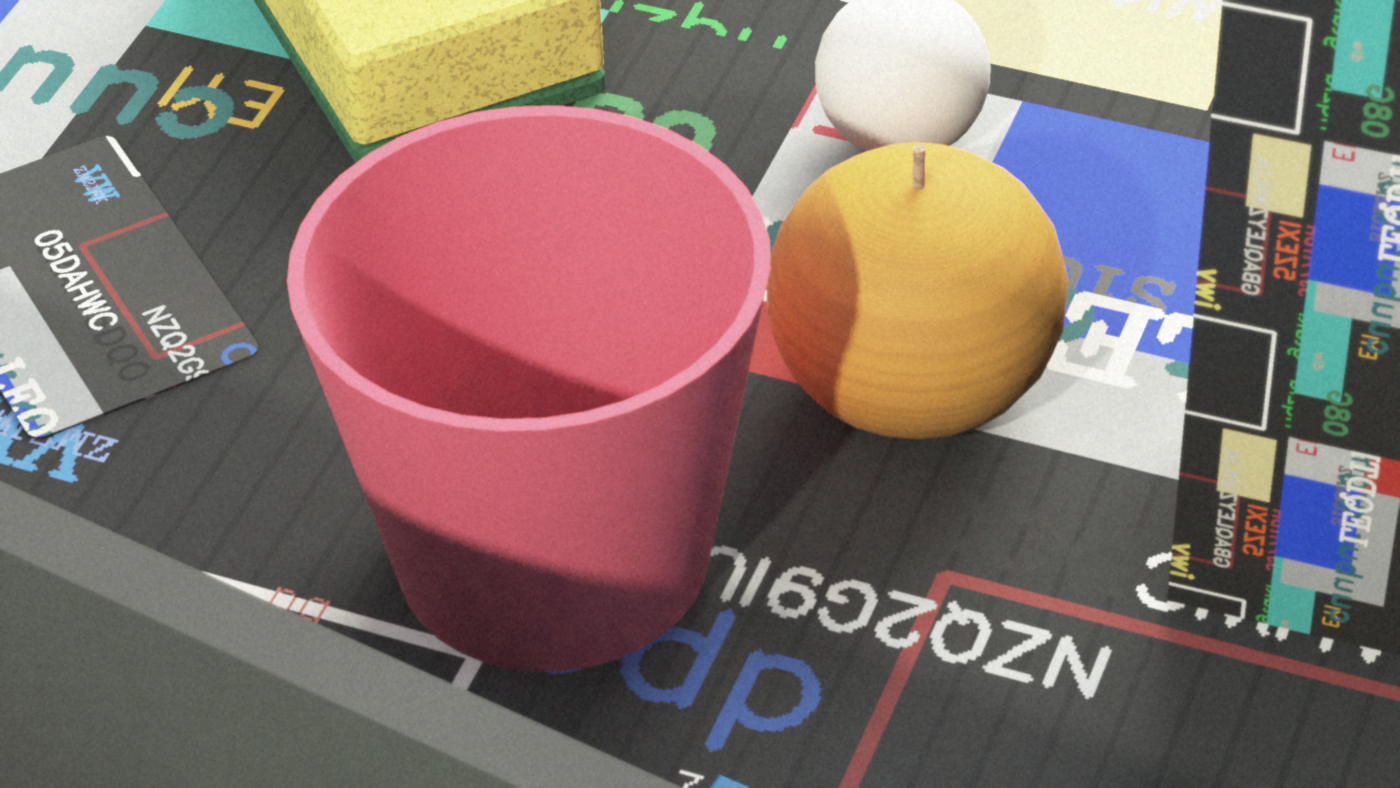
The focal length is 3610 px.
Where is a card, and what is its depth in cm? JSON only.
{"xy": [100, 293], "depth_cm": 80.3}
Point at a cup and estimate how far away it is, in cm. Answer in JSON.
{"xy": [530, 324], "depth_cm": 74.4}
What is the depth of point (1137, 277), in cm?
79.8
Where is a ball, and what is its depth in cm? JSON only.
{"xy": [902, 72], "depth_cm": 80.0}
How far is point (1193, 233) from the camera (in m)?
0.808
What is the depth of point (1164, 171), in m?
0.823
